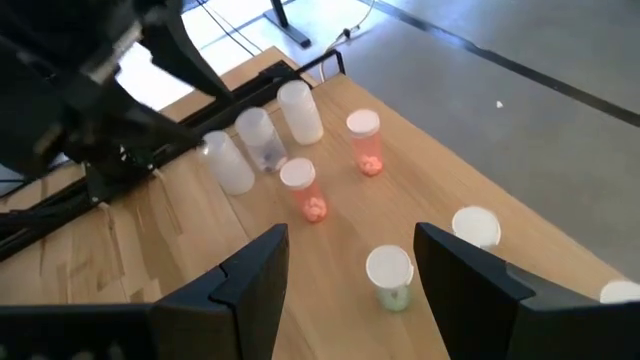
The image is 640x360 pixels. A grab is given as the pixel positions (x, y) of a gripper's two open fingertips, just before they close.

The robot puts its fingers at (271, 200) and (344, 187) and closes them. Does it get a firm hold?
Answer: Yes

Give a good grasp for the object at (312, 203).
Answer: [[280, 204], [332, 180]]

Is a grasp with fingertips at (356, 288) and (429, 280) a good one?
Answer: Yes

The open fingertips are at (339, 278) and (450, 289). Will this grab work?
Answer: Yes

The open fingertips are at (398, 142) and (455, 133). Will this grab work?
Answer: No

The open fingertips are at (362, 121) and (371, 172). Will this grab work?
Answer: Yes

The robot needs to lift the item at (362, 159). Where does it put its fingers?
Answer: [[340, 150], [393, 140]]

